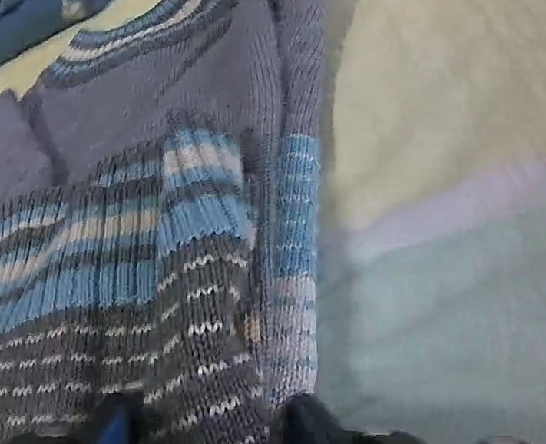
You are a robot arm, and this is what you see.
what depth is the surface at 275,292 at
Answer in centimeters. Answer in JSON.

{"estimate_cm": 17.2}

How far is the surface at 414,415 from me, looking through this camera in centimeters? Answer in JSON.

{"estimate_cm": 15.1}

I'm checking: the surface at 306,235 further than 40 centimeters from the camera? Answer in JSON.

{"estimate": false}

